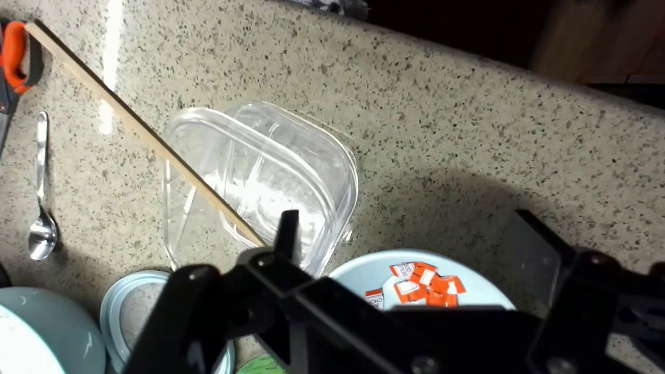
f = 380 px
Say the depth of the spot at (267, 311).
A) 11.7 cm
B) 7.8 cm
A) 11.7 cm
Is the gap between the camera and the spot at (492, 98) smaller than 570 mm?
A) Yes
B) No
A) Yes
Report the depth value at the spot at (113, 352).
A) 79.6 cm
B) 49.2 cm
B) 49.2 cm
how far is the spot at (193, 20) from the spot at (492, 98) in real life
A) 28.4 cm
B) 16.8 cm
A) 28.4 cm
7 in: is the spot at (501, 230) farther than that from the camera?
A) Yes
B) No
A) Yes
